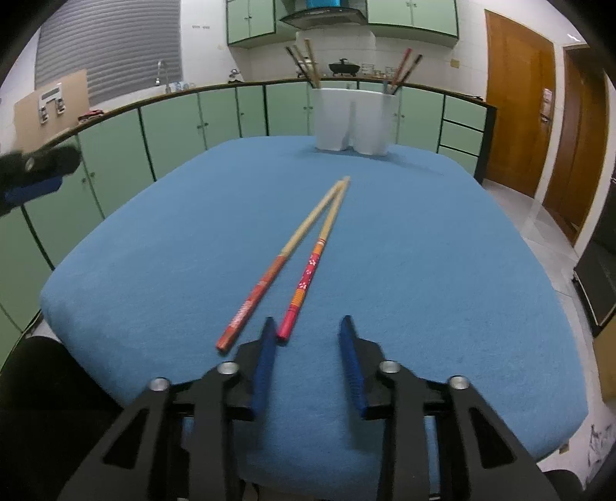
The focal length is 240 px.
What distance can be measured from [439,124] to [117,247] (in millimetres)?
2132

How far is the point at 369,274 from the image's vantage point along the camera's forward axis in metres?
0.16

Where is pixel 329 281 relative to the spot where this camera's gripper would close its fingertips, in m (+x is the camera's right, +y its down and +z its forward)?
(0.013, -0.024, 0.030)

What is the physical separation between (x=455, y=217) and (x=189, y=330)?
0.906 feet

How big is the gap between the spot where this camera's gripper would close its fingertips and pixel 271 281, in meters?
0.04

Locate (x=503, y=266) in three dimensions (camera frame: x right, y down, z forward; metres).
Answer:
(0.182, 0.004, 0.165)

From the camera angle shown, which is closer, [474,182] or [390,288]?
[390,288]

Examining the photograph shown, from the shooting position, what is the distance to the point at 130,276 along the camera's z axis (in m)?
0.17

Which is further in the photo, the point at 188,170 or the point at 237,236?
the point at 188,170

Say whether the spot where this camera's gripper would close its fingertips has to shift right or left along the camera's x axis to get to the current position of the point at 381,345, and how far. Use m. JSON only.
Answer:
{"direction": "right", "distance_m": 0.039}

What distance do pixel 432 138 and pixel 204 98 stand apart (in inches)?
72.56

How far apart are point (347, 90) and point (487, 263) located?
1.145 ft

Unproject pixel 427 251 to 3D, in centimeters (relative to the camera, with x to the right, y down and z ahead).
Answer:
(10.1, -0.9, 18.2)

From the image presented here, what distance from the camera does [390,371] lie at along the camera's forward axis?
0.246 feet

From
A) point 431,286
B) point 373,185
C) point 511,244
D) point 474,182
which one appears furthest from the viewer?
point 474,182

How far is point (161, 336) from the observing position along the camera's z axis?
12.4 cm

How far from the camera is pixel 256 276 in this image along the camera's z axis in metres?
0.16

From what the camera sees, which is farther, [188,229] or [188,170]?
[188,170]

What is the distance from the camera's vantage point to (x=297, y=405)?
3.84 inches

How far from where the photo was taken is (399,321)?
0.13 meters

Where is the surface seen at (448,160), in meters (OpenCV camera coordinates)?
(0.310, -0.225, 0.421)

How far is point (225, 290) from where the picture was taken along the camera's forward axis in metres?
0.15

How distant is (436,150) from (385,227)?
1.98 meters

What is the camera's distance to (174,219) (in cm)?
23.7

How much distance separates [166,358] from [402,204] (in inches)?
10.29

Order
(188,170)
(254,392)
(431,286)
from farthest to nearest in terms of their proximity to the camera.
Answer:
1. (188,170)
2. (431,286)
3. (254,392)

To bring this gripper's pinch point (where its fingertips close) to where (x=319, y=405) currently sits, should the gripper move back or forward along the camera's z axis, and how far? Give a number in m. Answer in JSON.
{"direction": "back", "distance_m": 0.032}
